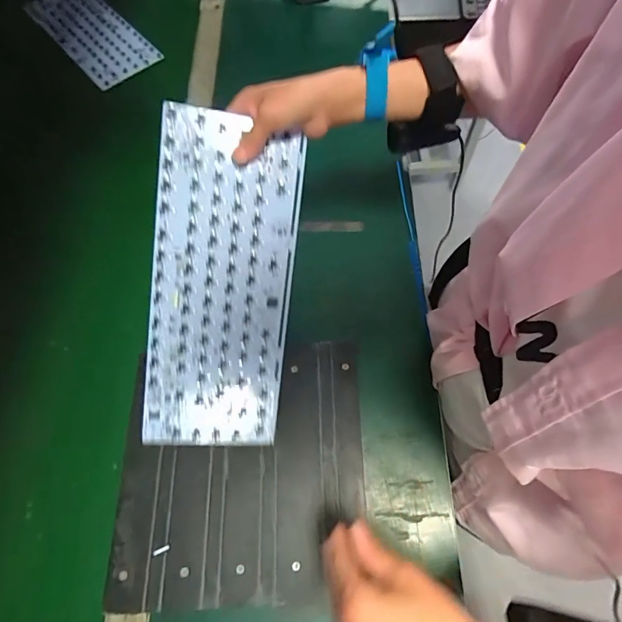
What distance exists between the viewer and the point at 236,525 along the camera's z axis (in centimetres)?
41.9

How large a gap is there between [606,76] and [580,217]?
0.230 ft

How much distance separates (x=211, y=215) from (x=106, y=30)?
2.065ft

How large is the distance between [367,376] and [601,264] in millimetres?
315

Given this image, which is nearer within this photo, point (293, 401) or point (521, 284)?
point (521, 284)

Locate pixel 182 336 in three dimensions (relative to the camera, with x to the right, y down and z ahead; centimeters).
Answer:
(-12.0, 2.3, 39.5)

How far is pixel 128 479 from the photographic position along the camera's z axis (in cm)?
43.9

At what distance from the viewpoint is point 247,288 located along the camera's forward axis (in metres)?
0.40

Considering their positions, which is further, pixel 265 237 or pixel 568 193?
pixel 265 237

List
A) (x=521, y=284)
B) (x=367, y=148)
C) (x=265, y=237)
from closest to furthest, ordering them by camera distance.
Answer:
1. (x=521, y=284)
2. (x=265, y=237)
3. (x=367, y=148)

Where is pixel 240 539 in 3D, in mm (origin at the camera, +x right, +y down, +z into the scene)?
(-68, 223, 414)

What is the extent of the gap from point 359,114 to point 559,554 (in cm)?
44.0

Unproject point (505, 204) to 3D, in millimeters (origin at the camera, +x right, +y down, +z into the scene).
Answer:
(117, -64, 236)

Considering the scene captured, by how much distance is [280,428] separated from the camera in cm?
43.8

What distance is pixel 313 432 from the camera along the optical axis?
43.9 cm

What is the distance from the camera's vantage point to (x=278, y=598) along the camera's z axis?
0.40m

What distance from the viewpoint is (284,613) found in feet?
1.31

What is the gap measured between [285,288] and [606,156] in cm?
28.1

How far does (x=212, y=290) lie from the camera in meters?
0.39

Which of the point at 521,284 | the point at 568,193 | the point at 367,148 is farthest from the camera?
the point at 367,148

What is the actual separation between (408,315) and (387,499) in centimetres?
20.5

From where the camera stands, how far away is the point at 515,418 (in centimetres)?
23.7

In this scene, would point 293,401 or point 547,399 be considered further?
point 293,401
